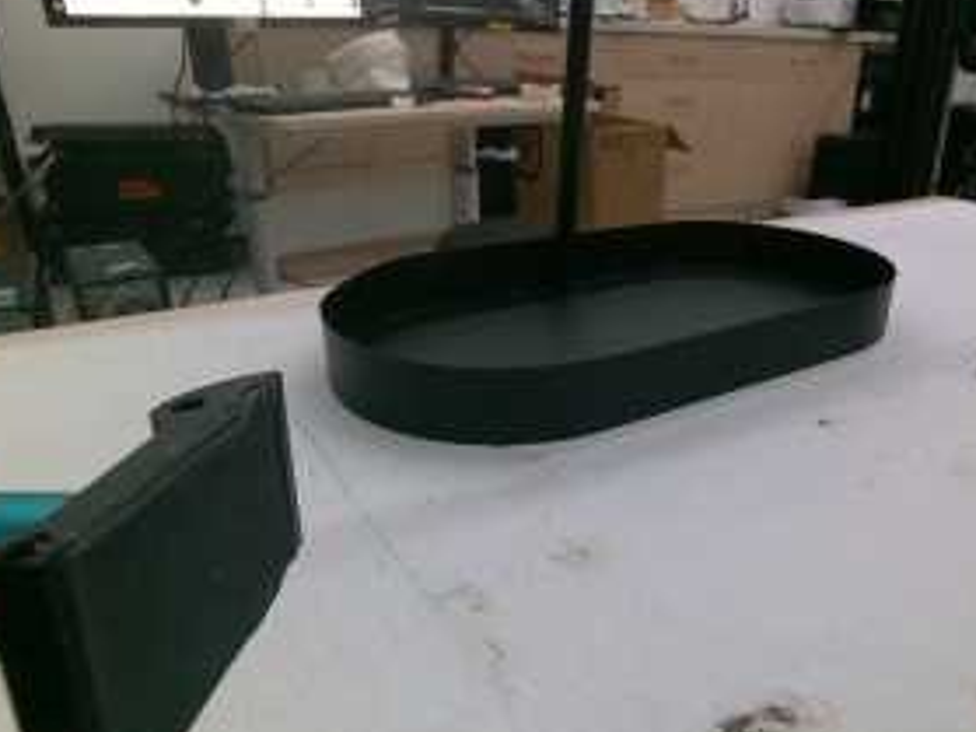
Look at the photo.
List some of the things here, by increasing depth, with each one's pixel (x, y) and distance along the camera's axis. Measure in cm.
1. black oval tray: [543, 337]; 37.1 cm
2. black keyboard: [316, 99]; 152.8 cm
3. black keyboard: [446, 89]; 180.6 cm
4. cardboard box: [624, 159]; 229.6 cm
5. black plastic crate: [162, 187]; 242.2 cm

